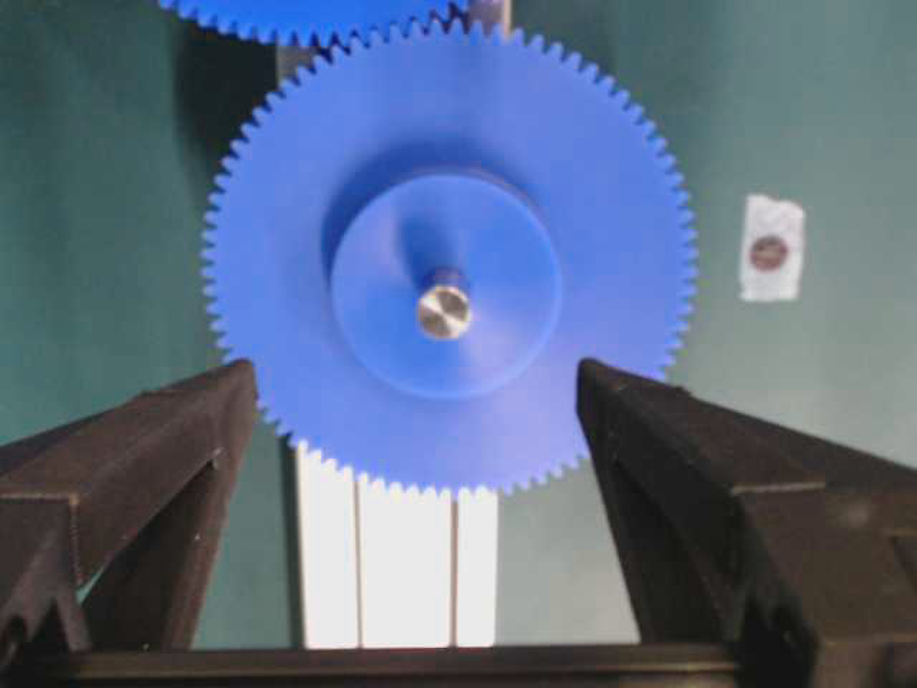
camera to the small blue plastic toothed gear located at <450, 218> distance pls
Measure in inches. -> Around 8.4 inches.
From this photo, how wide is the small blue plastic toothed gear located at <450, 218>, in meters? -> Around 0.121 meters.
